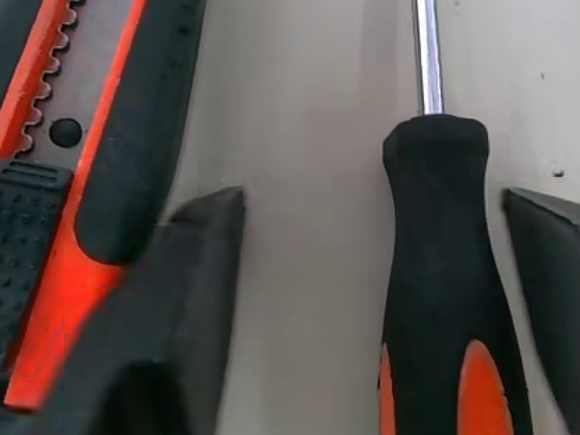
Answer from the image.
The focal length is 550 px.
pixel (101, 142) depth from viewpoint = 3.5 in
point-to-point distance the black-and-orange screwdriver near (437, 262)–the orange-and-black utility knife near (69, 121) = 2.6 in
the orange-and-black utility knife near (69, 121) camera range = 3.8 in
